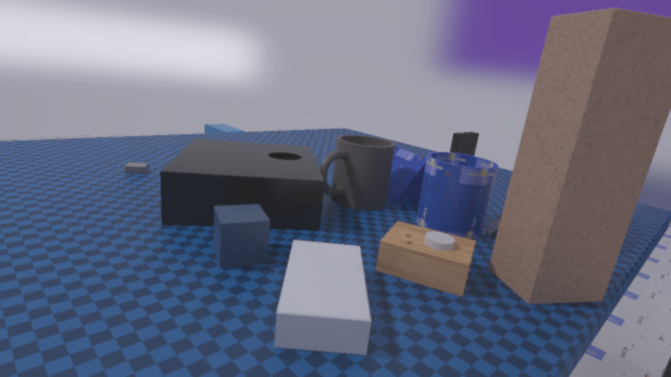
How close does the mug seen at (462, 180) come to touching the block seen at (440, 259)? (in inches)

2.4

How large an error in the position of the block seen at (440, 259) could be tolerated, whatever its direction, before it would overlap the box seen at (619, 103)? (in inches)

0.7

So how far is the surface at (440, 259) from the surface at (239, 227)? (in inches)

6.1

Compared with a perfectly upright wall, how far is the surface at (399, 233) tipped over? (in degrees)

90

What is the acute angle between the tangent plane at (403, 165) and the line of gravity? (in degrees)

36

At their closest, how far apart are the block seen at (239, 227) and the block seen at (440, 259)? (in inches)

3.5

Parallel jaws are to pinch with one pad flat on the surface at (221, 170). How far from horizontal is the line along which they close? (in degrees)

89

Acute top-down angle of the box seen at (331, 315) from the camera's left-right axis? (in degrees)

90

